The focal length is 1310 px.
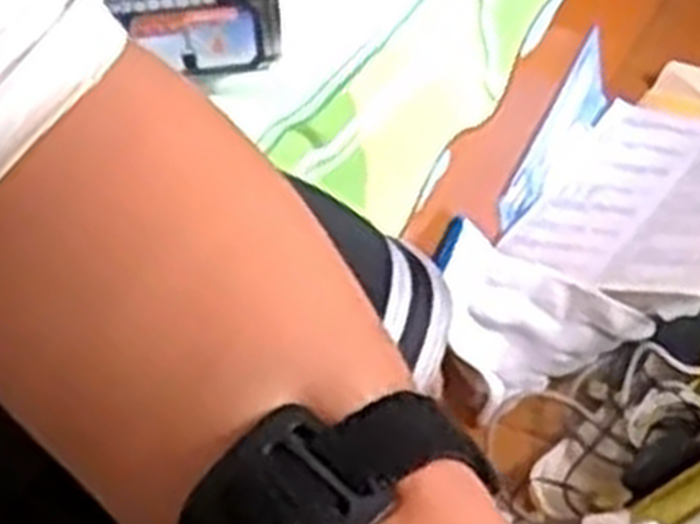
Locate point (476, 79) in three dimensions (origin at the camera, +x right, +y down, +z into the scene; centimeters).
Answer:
(8.0, -11.7, 83.8)

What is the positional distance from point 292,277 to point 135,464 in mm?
55

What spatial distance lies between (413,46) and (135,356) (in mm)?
459

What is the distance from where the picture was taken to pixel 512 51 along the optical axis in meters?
0.89

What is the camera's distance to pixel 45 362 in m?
0.34

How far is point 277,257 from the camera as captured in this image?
1.091ft

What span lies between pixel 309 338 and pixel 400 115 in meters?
0.47

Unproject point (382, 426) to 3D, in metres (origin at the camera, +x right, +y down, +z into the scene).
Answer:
(0.008, 0.038, 0.309)

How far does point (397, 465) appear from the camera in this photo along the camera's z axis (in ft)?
1.00

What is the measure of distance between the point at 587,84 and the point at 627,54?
0.16 m

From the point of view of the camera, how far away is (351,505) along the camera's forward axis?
0.30 m

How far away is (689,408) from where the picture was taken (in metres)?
0.95

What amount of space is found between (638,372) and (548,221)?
181mm

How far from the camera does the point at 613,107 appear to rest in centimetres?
126.0

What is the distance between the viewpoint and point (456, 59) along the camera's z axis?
804mm

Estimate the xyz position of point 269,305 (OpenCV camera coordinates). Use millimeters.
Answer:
(-18, 10, 323)

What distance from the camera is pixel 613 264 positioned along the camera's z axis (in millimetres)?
1057
